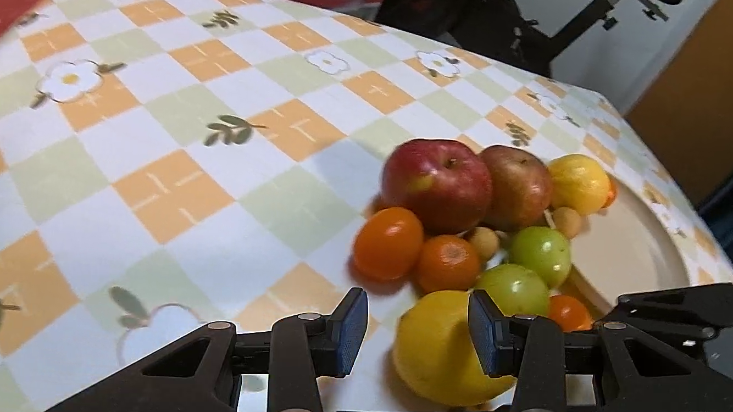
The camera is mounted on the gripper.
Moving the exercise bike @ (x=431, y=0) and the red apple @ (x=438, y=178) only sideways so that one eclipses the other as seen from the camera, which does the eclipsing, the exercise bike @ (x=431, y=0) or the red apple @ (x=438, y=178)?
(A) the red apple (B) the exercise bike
A
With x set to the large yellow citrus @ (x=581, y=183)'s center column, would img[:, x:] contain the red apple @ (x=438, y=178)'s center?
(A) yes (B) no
B
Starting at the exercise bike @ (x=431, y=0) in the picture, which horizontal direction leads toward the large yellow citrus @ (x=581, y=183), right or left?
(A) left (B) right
B
